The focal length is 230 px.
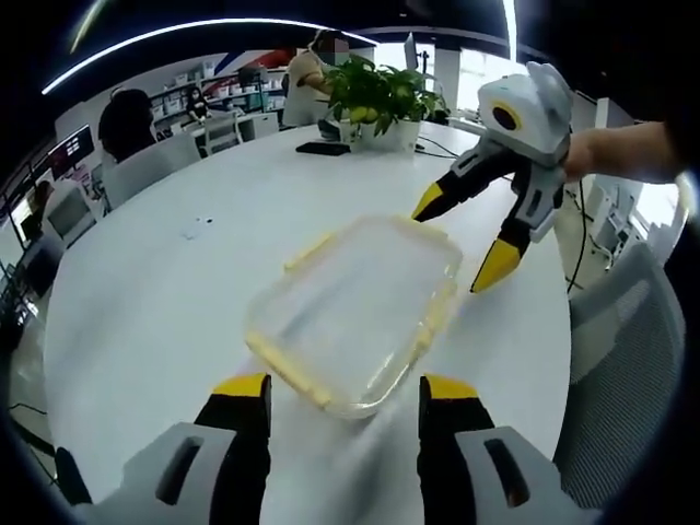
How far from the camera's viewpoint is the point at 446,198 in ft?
0.674

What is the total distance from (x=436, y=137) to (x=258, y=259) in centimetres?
109.0

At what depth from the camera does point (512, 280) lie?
25.9 cm

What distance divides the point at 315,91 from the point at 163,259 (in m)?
1.470

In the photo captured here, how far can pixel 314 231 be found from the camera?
328 millimetres

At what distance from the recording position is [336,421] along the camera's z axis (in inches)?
5.91

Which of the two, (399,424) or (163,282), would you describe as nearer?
(399,424)

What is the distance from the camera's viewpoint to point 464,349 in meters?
0.194

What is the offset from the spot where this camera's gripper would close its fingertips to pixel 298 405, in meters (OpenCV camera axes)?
(-0.036, 0.057, 0.036)

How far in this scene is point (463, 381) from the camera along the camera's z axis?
17.1cm

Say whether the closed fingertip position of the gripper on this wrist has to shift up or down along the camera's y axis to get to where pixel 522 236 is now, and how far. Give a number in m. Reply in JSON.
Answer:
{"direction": "up", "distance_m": 0.076}

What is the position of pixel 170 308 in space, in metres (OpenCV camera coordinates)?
(-0.217, 0.047, 0.221)

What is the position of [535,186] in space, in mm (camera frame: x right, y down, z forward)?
(150, -67, 128)

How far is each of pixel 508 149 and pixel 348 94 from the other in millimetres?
591

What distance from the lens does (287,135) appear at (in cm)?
91.8

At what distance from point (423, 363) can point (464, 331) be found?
0.193 feet

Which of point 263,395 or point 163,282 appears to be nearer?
point 263,395

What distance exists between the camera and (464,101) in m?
3.566

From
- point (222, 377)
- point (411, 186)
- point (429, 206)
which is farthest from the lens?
point (411, 186)

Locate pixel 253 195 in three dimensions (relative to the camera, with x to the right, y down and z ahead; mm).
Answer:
(-190, -154, 427)

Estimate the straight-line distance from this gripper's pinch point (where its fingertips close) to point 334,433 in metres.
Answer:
0.075

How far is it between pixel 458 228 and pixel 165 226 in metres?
0.555

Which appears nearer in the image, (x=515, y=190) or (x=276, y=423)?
(x=276, y=423)

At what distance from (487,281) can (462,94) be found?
5672mm

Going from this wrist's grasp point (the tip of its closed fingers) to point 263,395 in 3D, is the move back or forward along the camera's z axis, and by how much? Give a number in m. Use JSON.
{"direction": "back", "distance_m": 0.037}

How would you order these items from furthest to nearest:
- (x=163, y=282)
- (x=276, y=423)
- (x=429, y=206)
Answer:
1. (x=163, y=282)
2. (x=429, y=206)
3. (x=276, y=423)

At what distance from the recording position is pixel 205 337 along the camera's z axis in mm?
199
